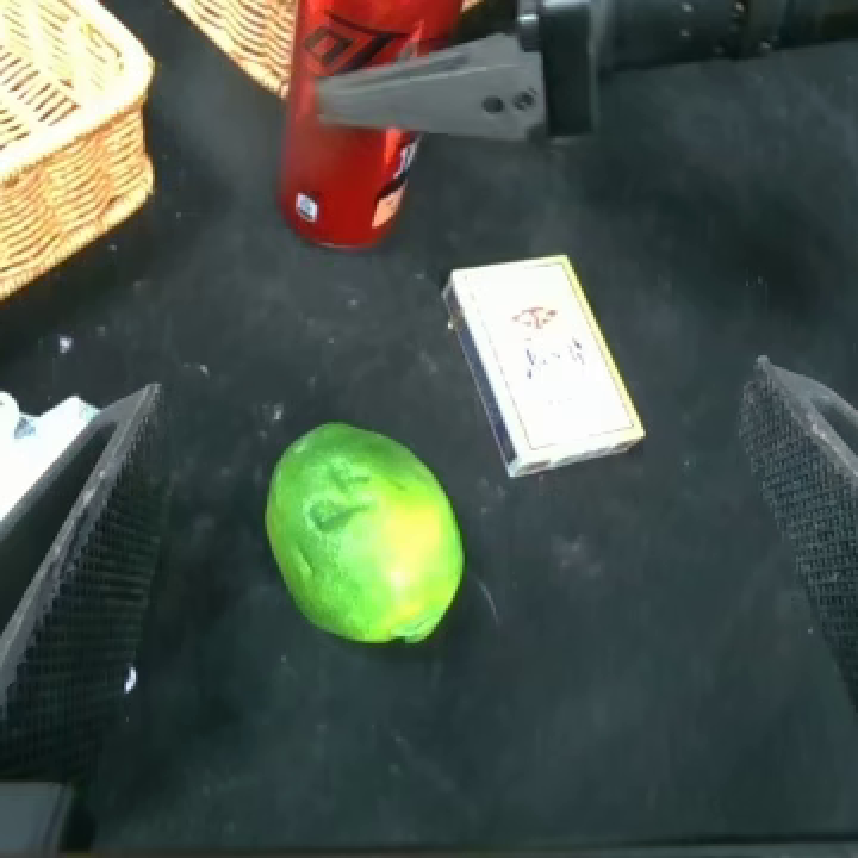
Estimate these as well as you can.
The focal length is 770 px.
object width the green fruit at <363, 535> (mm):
66
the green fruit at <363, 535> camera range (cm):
24.9
